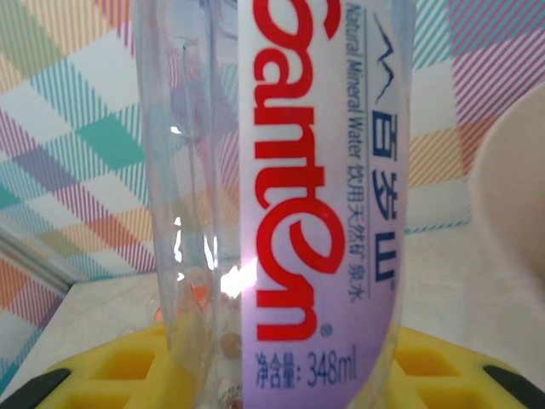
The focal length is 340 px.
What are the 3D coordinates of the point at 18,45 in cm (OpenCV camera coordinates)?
(-32.7, -20.9, 43.4)

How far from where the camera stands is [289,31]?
1.94 inches

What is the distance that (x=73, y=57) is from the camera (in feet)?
1.419

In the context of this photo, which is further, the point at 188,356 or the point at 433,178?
the point at 433,178

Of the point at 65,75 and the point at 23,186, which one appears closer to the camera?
the point at 65,75

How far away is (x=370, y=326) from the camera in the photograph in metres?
0.056

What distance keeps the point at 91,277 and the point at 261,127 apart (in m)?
0.950

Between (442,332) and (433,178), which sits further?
(433,178)

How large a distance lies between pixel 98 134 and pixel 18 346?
60.6 cm

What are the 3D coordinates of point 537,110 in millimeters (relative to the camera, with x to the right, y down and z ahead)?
(171, -60, 210)

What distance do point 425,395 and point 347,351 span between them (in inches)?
0.66

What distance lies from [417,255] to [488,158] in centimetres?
34.1

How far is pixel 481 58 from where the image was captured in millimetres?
356

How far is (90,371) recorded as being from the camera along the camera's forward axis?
6.2cm

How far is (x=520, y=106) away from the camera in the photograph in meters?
0.204

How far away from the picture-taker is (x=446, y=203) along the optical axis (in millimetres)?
500

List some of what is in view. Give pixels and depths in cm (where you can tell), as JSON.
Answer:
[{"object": "checked wall", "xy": [69, 128], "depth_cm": 52.0}, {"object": "clear bottle", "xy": [289, 214]}]

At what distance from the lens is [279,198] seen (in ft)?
0.174
